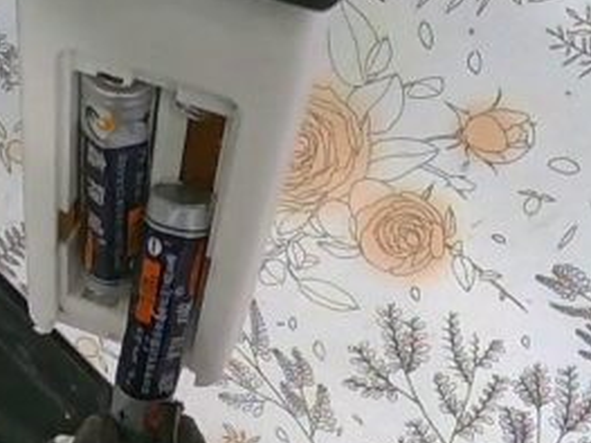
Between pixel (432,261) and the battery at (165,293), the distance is 16.5 centimetres.
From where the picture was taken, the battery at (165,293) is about 12.8 centimetres away.
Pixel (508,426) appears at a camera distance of 29.9 centimetres.
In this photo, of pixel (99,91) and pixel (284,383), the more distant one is pixel (284,383).
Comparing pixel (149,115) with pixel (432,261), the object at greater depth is pixel (432,261).
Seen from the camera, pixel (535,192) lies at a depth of 27.2 centimetres.
